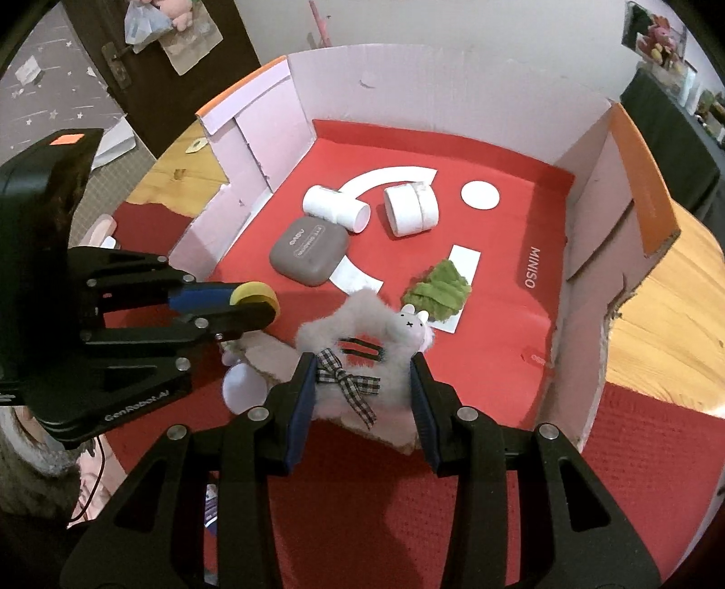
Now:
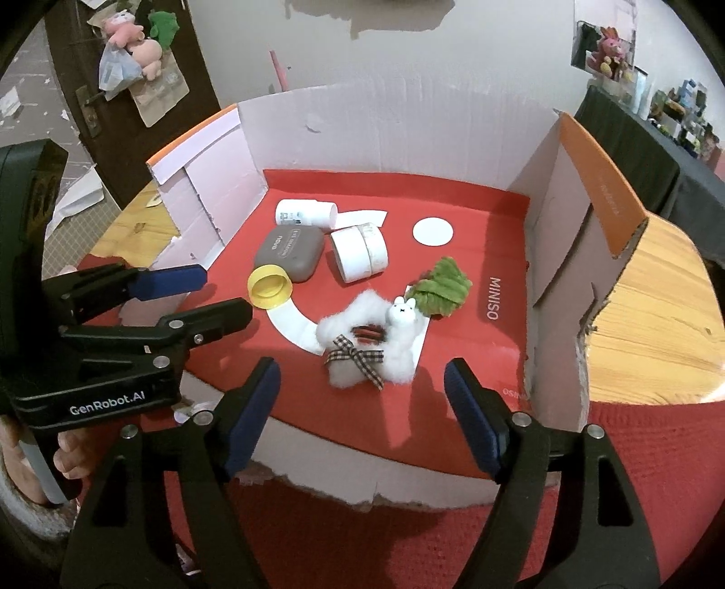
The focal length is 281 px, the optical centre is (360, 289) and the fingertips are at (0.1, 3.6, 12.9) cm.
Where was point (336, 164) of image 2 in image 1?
[388, 120]
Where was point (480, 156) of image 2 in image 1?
[531, 130]
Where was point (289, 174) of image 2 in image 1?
[339, 125]
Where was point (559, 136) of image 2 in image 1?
[609, 125]
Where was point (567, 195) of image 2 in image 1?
[611, 182]
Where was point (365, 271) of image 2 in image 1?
[416, 227]
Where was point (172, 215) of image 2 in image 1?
[222, 164]
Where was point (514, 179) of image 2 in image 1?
[561, 156]
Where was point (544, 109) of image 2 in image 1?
[596, 96]
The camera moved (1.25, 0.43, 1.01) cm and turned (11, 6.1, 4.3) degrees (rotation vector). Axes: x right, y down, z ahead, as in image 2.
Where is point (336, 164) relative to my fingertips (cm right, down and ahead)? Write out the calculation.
In image 1: (388, 120)
Lens distortion: too large to triangulate
Depth ≈ 23.7 cm
Right of the camera ≈ -2.2 cm
Down from the camera ≈ -11.3 cm
Offset = (right, down, depth) - fingertips = (-2.2, -11.3, 23.7) - (0.1, 3.6, 12.9) = (-2.3, -14.9, 10.8) cm
Between the fingers? no
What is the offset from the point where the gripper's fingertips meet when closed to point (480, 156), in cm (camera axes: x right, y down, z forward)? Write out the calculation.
In image 1: (531, 130)
Lens distortion: too large to triangulate
Depth ≈ 18.3 cm
Right of the camera ≈ 9.2 cm
Down from the camera ≈ -10.1 cm
Offset = (right, down, depth) - fingertips = (9.2, -10.1, 18.3) - (0.1, 3.6, 12.9) = (9.1, -13.7, 5.4) cm
Between the fingers? no
